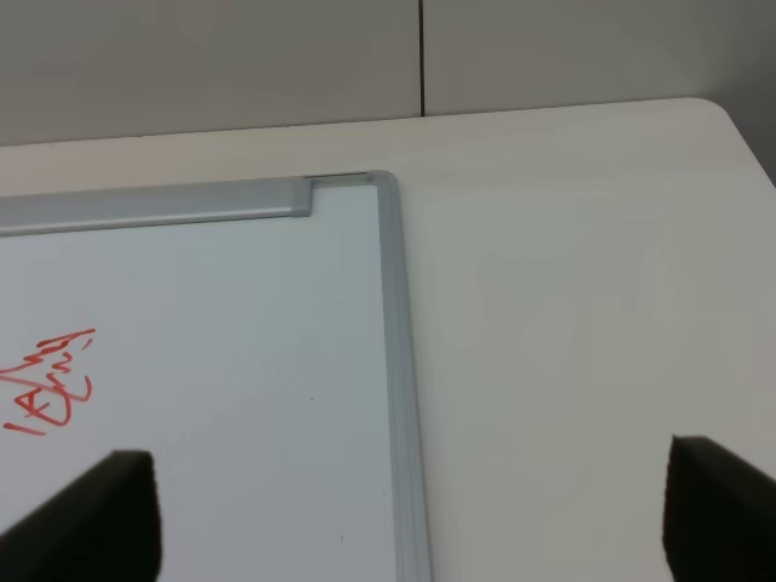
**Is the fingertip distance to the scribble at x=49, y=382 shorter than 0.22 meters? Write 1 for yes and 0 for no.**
0

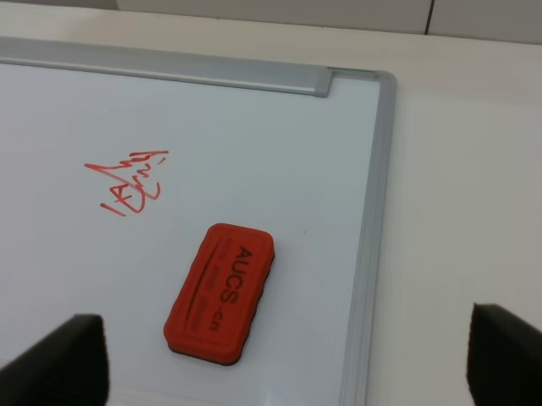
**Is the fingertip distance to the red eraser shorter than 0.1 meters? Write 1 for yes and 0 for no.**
0

